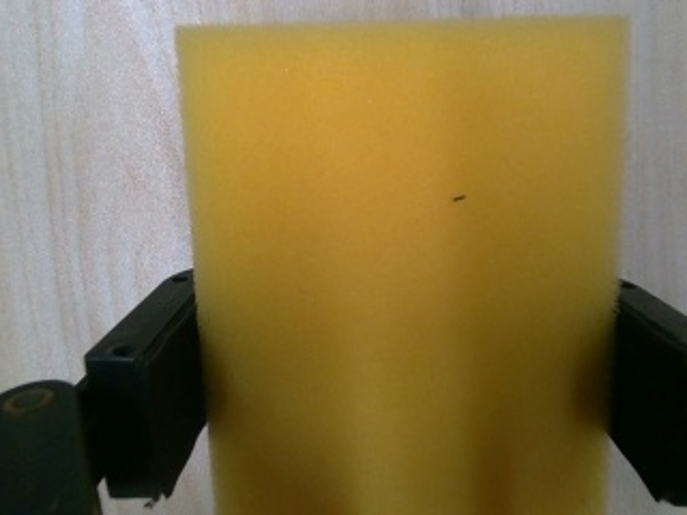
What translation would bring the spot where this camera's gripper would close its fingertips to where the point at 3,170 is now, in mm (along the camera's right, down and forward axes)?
(-86, -26, -8)

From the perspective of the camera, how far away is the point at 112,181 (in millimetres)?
105

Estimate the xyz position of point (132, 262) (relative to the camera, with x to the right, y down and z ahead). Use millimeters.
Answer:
(-49, 1, 108)

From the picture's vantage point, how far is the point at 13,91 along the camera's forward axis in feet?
0.334

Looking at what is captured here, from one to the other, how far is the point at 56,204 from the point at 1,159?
0.015 m

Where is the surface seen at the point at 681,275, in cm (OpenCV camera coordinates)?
(8.1, 0.4, 11.0)

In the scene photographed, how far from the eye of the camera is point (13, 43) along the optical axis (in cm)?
10.0

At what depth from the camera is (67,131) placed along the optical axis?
10.3cm

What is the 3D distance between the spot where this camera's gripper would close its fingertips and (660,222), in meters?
0.067

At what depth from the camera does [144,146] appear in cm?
10.4

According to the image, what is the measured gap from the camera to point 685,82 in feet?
0.340

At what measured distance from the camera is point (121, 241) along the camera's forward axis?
0.107 m

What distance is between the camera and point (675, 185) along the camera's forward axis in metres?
0.107

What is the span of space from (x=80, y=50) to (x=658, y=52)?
5.00 inches

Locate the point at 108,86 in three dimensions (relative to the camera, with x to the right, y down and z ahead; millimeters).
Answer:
(-51, -37, 102)

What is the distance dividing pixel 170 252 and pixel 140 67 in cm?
4.1

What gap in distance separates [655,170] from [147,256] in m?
0.119

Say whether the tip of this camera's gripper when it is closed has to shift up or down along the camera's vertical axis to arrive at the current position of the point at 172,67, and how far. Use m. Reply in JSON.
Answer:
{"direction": "up", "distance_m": 0.048}

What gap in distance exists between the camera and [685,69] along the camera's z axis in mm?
103

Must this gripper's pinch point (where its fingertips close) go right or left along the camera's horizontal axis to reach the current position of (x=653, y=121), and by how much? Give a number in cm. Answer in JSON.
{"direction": "right", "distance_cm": 6.1}
